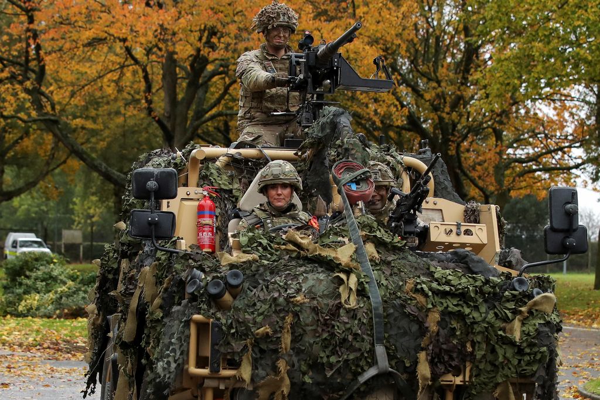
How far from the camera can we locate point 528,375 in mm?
5320

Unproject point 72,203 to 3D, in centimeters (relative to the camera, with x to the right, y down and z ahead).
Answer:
(-1378, 20, 5456)

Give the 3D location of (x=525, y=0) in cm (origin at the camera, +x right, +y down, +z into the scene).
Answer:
(500, -442, 1995)

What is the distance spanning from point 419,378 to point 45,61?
2104 cm

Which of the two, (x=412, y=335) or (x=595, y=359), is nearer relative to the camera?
(x=412, y=335)

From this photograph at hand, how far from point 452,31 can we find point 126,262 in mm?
19636

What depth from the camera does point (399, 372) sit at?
526 cm

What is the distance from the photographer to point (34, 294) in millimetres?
20172

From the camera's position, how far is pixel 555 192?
559 centimetres

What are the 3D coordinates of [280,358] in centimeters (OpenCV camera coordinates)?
(-11, 90, 513)

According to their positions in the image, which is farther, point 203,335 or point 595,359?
point 595,359

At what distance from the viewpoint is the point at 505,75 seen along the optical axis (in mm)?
20500

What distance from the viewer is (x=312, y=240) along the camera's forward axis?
5.93 metres

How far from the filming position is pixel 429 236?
272 inches

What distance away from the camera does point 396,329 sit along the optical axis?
208 inches

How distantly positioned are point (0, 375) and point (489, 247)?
7832 mm

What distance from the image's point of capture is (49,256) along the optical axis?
2189 cm

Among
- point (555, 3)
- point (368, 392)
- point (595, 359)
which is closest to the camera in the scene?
point (368, 392)

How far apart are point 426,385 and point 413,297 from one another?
1.70ft

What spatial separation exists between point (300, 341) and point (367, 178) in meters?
1.91

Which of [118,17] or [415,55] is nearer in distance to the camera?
[118,17]

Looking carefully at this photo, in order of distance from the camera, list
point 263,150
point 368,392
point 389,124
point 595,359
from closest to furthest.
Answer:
point 368,392 → point 263,150 → point 595,359 → point 389,124

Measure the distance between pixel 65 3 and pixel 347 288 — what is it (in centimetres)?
1849
